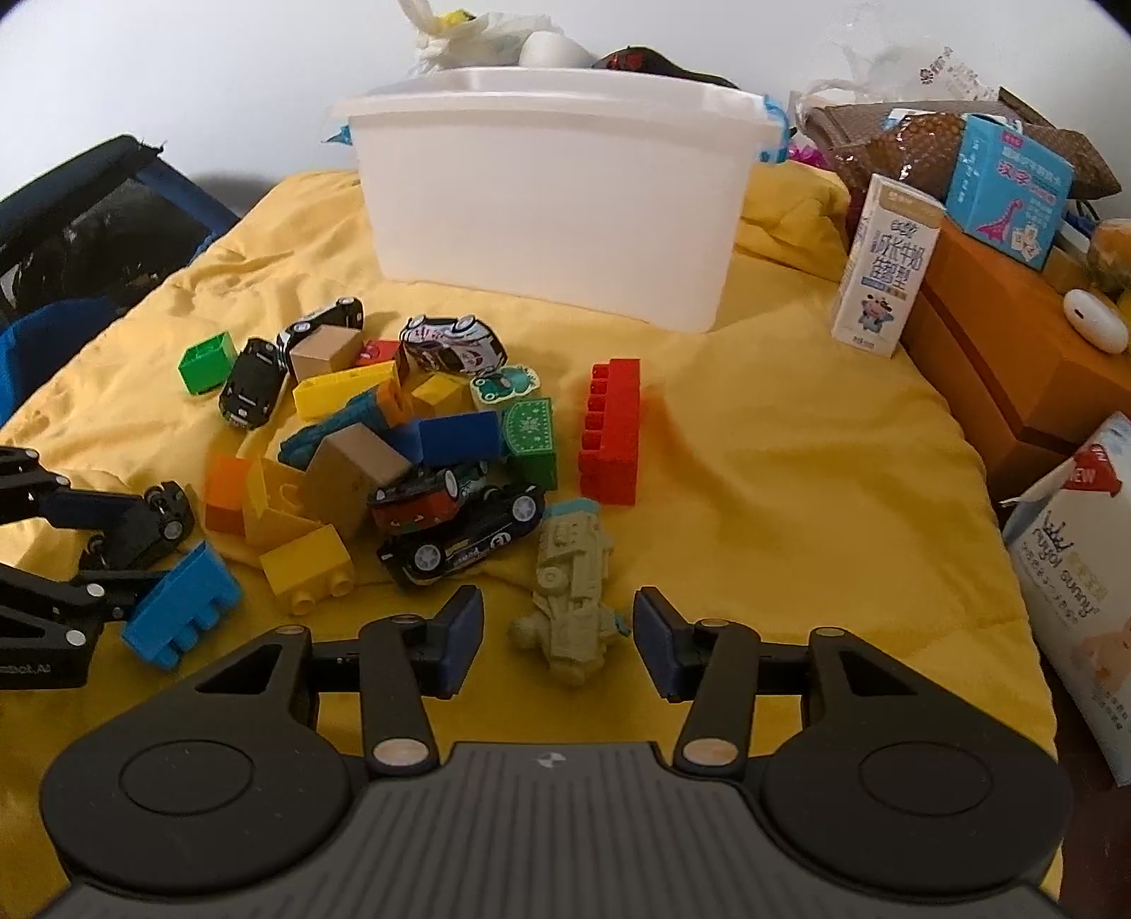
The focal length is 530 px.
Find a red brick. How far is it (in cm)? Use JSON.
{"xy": [608, 431], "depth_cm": 20.6}
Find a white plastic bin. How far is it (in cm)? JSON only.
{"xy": [551, 212], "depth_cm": 26.8}
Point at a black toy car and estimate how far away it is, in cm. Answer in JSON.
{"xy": [152, 527], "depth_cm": 17.0}
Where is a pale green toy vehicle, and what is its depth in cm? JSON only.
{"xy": [572, 594], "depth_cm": 16.2}
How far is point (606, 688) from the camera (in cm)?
15.3
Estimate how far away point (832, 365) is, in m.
0.282
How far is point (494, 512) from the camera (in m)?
0.179
